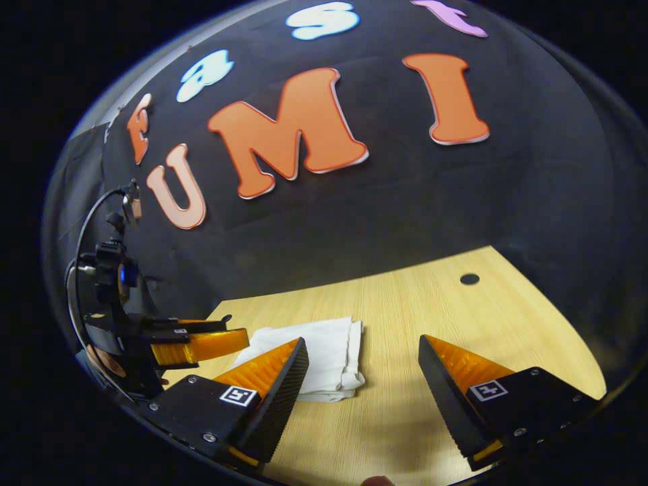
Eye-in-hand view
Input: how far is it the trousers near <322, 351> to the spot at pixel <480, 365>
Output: 37.9 cm
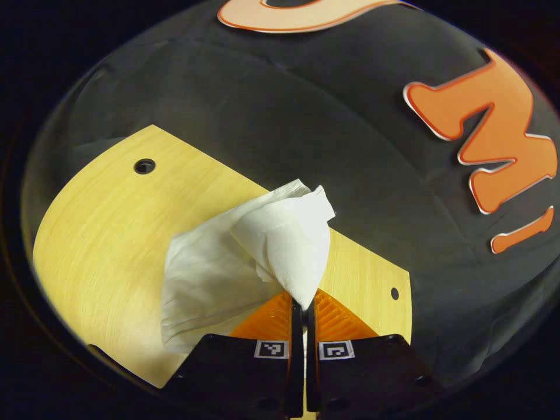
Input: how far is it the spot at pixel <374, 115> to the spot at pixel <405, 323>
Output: 78.4 cm
